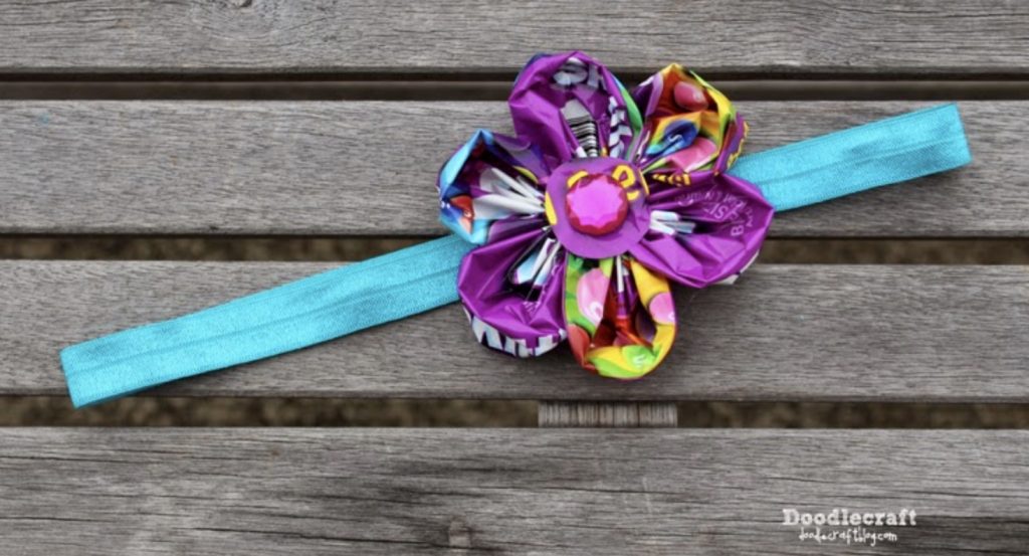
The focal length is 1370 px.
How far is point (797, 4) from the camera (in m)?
0.37
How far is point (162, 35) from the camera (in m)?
0.37
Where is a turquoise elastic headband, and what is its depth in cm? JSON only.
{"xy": [443, 258], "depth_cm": 36.3}
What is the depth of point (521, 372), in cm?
36.4
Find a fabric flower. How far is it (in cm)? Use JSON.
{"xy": [599, 212], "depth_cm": 34.2}
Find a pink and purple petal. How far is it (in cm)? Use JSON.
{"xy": [704, 230], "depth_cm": 35.2}
